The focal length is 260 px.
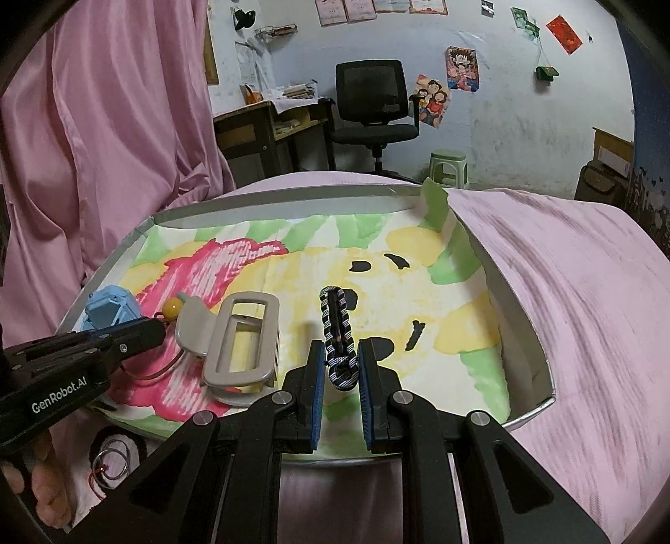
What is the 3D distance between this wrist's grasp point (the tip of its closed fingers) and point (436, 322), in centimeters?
6.8

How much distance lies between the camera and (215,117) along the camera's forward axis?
699 millimetres

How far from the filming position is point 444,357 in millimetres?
134

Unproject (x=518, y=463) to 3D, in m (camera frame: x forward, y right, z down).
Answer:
(0.043, 0.049, 0.049)

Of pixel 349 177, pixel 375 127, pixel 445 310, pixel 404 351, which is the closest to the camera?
pixel 404 351

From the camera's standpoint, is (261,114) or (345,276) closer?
(345,276)

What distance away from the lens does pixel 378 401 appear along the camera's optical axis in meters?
0.078

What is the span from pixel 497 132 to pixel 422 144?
0.646 metres

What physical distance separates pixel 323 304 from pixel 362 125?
1.815 m

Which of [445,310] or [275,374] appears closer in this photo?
[275,374]

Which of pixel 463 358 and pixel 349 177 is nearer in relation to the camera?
pixel 463 358

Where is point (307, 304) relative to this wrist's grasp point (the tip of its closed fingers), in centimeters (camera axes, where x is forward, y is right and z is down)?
(4.7, -2.1, -2.1)

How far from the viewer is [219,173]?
2.646 ft

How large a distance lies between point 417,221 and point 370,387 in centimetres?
20.3

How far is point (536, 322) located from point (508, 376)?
0.207 feet

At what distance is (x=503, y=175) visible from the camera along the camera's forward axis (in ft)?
5.447

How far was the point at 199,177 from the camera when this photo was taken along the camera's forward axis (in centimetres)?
73.5

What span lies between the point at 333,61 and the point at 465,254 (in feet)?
6.317

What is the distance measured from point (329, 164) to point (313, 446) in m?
2.015

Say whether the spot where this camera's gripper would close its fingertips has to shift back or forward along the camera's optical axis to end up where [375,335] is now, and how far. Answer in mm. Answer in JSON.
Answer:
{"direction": "forward", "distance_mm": 23}

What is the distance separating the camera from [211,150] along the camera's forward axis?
2.436 ft

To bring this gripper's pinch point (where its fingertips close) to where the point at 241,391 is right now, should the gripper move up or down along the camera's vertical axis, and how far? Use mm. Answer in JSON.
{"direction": "down", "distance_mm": 20}

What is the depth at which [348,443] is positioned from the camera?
99mm

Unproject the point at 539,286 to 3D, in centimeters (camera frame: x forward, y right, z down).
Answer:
(17.0, 17.3, 0.3)

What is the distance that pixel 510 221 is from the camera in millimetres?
264

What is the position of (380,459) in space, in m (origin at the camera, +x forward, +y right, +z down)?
(0.076, 0.016, 0.064)

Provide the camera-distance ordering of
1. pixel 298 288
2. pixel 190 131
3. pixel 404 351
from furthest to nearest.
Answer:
pixel 190 131, pixel 298 288, pixel 404 351
